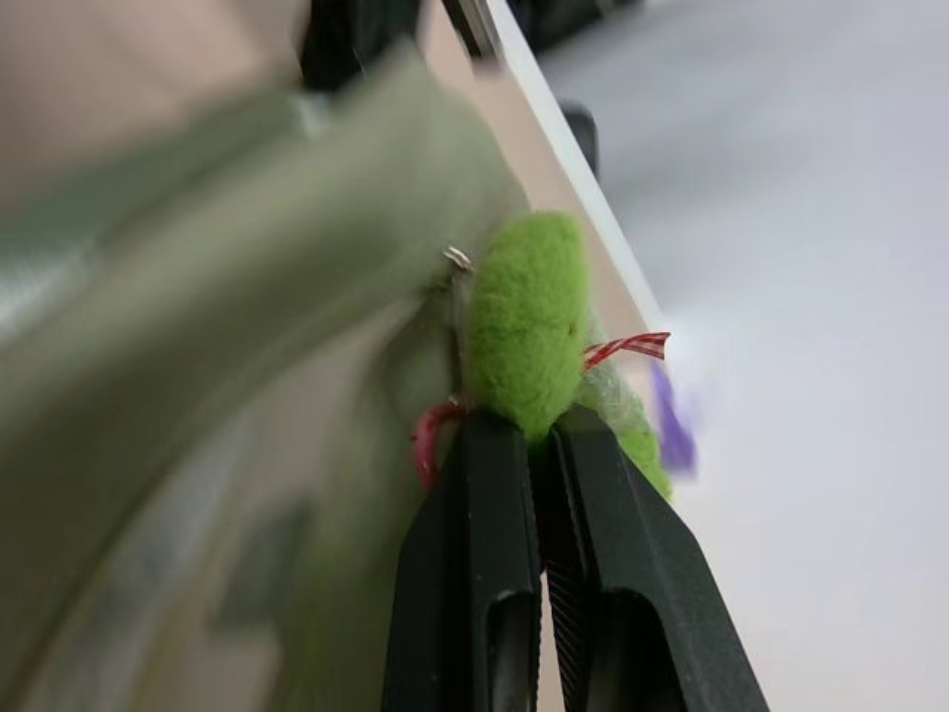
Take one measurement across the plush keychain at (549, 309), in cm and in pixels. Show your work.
Actual size ≈ 3.3 cm
Endpoints: (543, 438), (555, 214)
Apparent size = √((555 − 543)² + (438 − 214)²) = 224 px
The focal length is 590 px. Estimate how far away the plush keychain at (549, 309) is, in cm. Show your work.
Distance from the camera = focal length × actual size ÷ apparent size = 590 × 3.3 ÷ 224 = 8.7 cm
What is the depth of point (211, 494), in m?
0.152
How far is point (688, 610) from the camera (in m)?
0.060
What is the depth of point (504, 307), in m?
0.083
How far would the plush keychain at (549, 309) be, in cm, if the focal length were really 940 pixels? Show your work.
Distance from the camera = focal length × actual size ÷ apparent size = 940 × 3.3 ÷ 224 = 13.8 cm
